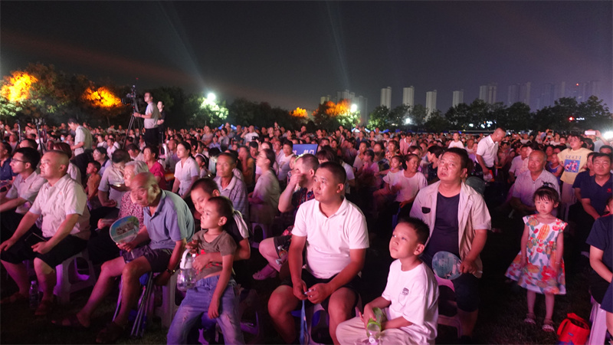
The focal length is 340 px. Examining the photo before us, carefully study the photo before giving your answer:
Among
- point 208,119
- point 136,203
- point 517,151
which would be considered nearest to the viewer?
point 136,203

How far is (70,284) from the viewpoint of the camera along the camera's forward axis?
363cm

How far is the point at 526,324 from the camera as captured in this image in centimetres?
327

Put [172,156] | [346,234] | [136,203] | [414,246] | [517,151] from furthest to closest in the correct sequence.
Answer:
[517,151], [172,156], [136,203], [346,234], [414,246]

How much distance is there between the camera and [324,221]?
2797mm

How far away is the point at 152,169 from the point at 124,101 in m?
5.85

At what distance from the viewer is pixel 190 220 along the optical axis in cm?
330

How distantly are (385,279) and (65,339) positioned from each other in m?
3.29

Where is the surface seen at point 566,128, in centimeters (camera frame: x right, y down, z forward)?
(3312, -561, 4375)

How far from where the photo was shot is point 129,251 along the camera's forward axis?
10.0 feet

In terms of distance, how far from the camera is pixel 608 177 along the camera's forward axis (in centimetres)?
459

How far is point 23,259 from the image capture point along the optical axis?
11.4 ft

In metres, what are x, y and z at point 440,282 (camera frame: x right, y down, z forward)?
(1.20, 0.98, 3.07)

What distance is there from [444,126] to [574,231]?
55527mm

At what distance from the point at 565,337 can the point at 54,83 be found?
43.9 m

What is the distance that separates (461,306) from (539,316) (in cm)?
120

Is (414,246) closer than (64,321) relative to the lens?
Yes

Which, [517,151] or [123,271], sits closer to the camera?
[123,271]

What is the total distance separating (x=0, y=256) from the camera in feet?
11.2

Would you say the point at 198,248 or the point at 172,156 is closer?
the point at 198,248

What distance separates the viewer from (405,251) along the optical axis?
90.9 inches

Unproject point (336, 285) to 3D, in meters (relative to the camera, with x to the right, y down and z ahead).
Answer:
(0.23, 0.86, 2.62)

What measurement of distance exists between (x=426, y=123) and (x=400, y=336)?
207ft
